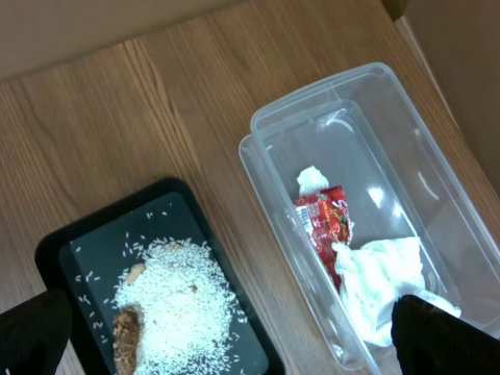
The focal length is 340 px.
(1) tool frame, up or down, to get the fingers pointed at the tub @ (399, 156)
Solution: down
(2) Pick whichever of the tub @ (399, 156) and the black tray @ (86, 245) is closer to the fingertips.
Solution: the black tray
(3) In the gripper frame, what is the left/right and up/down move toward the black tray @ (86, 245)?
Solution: 17.7 cm left, 16.7 cm down
